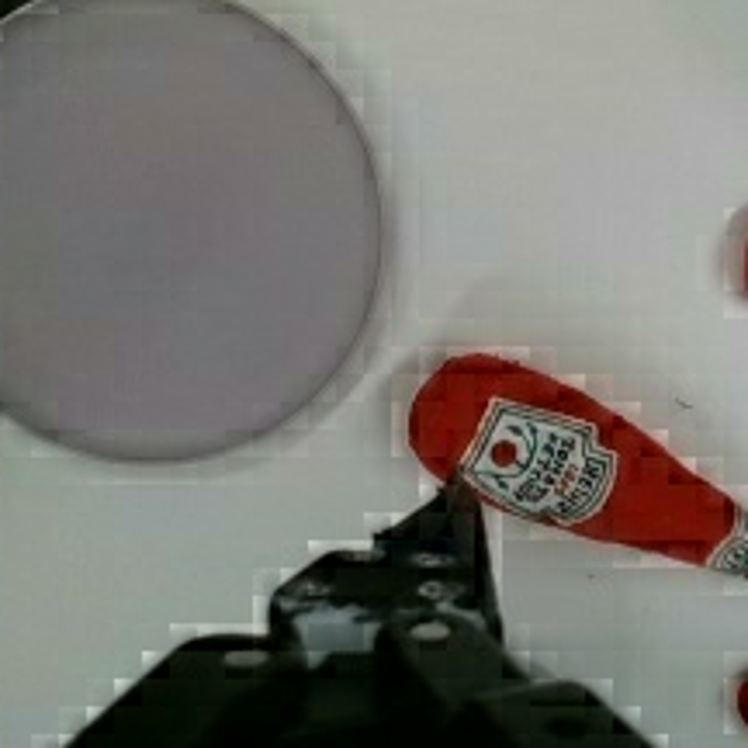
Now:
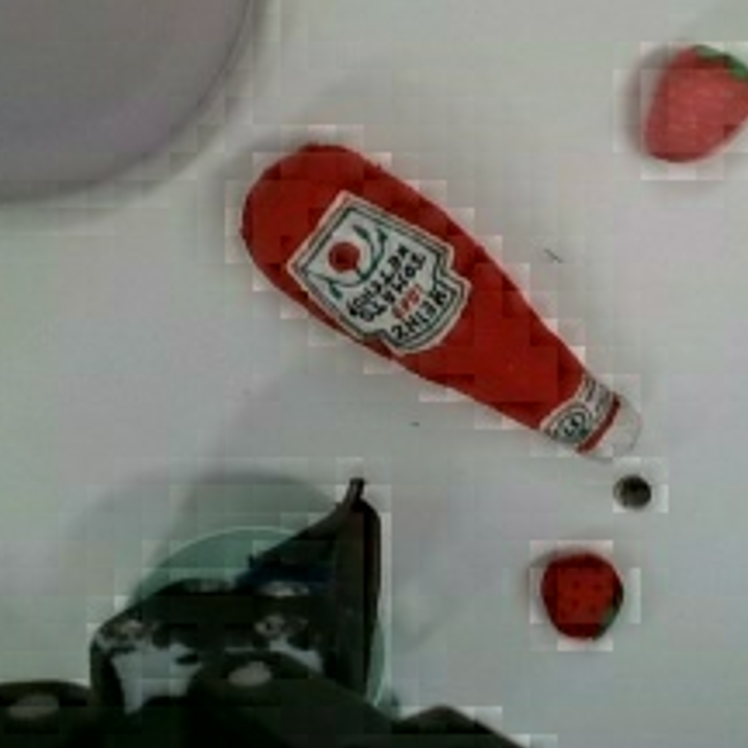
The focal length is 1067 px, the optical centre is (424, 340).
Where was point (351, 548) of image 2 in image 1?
on the gripper
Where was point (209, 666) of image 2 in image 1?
on the gripper
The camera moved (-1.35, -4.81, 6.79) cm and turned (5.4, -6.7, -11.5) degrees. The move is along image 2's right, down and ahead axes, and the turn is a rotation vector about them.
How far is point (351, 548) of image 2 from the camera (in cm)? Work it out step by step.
Same point in image 1: it moves with the camera, so can't triangulate
Estimated depth ≈ 13.5 cm
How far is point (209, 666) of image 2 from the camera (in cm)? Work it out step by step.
Same point in image 1: it moves with the camera, so can't triangulate
Estimated depth ≈ 10.1 cm
